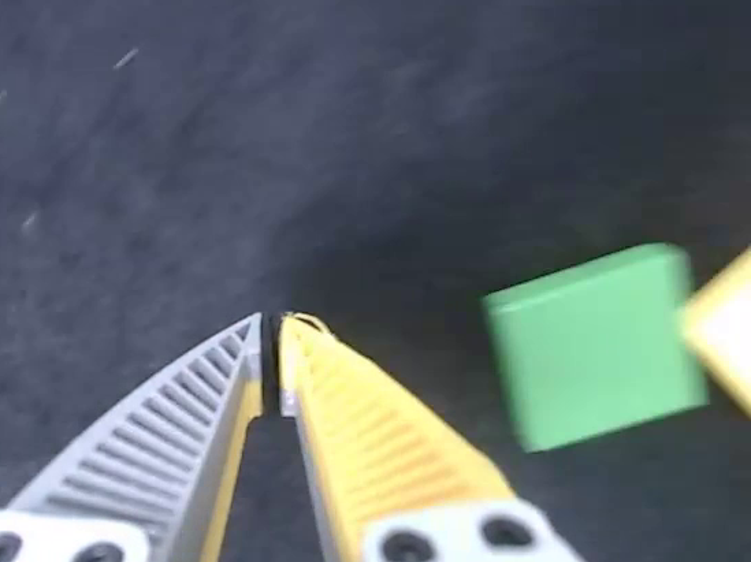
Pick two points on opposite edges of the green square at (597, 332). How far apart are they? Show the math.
Actual span ≈ 3.6 cm
Edge pixels: (577, 265), (626, 427)
Span in the image = sqrt((626 - 577)^2 + (427 - 265)^2) = 169 px
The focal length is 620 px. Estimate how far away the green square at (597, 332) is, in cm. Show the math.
Depth = focal length * actual span / span in the image = 620 * 3.6 / 169 = 13.2 cm
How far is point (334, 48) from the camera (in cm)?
11.7
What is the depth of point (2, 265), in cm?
13.4
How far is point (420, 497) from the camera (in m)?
0.083
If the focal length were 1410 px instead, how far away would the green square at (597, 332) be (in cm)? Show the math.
Depth = focal length * actual span / span in the image = 1410 * 3.6 / 169 = 30.0 cm
